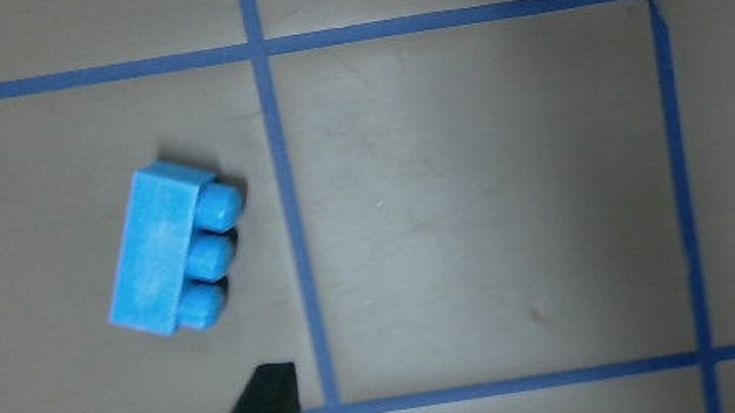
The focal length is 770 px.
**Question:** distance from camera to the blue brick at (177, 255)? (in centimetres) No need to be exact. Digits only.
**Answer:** 45

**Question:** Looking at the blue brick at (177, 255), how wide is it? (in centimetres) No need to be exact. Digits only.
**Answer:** 6

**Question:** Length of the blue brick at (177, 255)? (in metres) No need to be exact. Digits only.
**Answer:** 0.10

